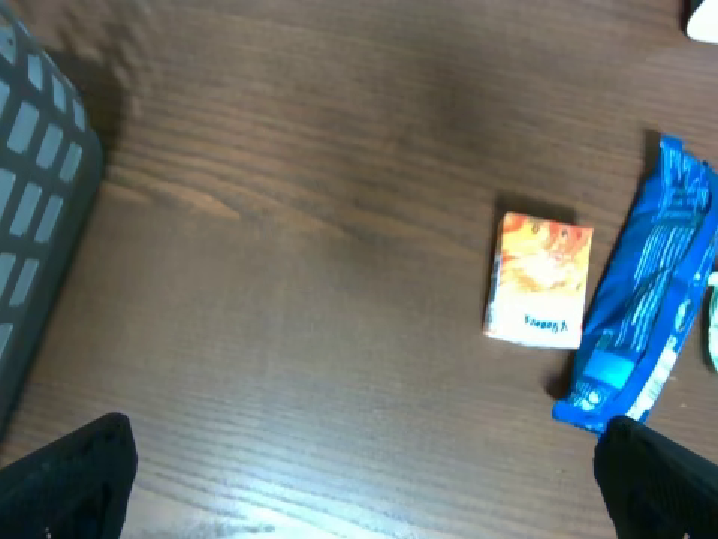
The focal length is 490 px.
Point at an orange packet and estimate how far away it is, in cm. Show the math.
Position in the image: (540, 270)
Endpoints: (530, 345), (549, 221)
Size in pixels = √((549 − 530)² + (345 − 221)²) = 125 px
Physical size ≈ 7.5 cm
Depth = focal length × physical size / size in pixels = 490 × 7.5 / 125 = 29.4 cm
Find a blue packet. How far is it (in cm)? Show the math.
Position in the image: (649, 294)
Endpoints: (592, 430), (705, 164)
Size in pixels = √((705 − 592)² + (430 − 164)²) = 289 px
Physical size ≈ 17.7 cm
Depth = focal length × physical size / size in pixels = 490 × 17.7 / 289 = 30.0 cm
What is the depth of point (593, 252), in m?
0.320
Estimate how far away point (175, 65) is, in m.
0.342
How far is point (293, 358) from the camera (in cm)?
31.1
